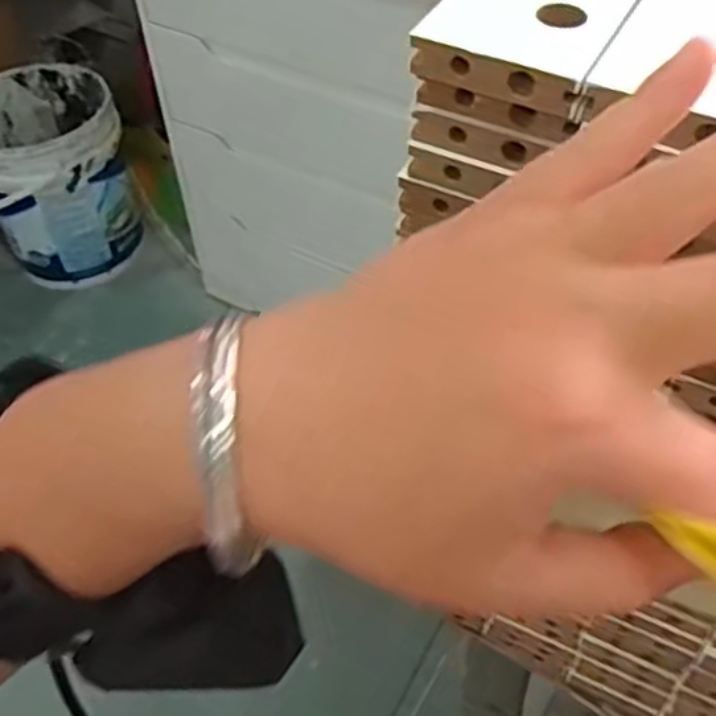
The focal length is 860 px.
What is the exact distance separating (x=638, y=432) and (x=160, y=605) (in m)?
0.14

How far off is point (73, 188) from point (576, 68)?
161.5 centimetres

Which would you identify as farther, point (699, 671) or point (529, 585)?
point (699, 671)

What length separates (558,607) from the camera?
18.5cm

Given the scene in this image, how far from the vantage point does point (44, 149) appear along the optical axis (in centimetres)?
161.4

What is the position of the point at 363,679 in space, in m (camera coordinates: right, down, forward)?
(0.014, 0.476, 1.347)

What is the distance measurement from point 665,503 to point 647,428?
16 millimetres

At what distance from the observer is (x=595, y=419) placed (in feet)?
0.51

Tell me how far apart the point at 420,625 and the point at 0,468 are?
1237mm

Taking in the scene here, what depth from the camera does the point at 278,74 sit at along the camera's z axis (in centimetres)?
137.8

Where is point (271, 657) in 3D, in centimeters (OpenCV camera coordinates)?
(-2.4, 8.4, 25.9)

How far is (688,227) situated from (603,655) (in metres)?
0.35

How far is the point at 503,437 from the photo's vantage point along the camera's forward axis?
0.16m

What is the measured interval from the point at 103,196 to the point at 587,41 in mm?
1648

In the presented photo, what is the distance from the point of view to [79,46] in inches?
78.76

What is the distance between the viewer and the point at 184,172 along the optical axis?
1.49 meters

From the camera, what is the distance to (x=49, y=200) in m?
1.68

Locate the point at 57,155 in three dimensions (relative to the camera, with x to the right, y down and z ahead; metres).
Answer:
(-0.550, -0.379, 1.610)

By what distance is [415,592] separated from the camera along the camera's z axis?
6.84 inches
